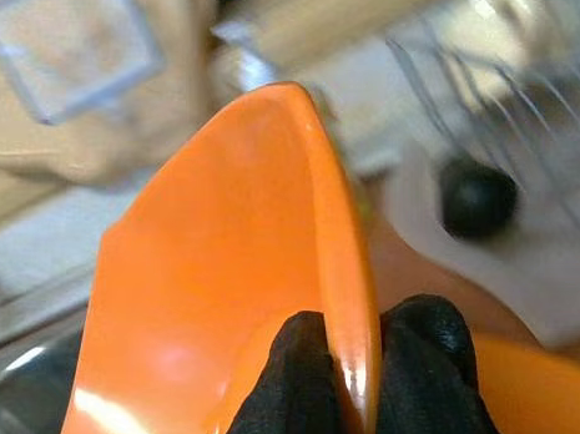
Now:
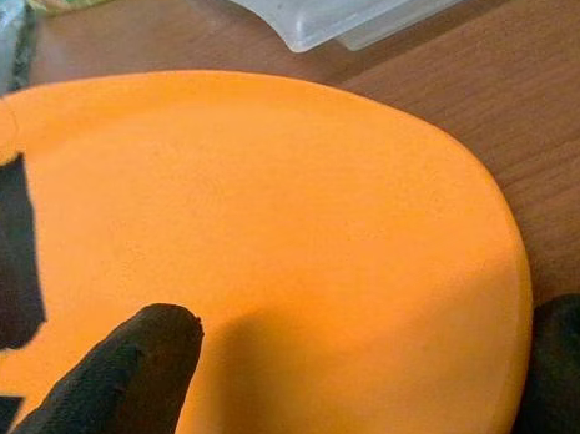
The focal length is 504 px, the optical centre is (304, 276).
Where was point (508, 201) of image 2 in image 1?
out of view
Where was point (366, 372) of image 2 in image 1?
out of view
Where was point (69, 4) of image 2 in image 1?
hidden
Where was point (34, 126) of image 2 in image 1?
hidden
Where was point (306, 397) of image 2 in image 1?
out of view
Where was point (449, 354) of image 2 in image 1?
out of view
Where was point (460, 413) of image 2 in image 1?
out of view
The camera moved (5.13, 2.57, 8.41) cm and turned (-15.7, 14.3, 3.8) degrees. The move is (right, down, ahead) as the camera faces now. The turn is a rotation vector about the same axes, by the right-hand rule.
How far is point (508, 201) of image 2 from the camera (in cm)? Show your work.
Match in image 1: out of view, so can't triangulate
Depth ~ 12.2 cm
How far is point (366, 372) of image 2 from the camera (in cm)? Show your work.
Match in image 1: out of view, so can't triangulate
Depth ~ 10.1 cm
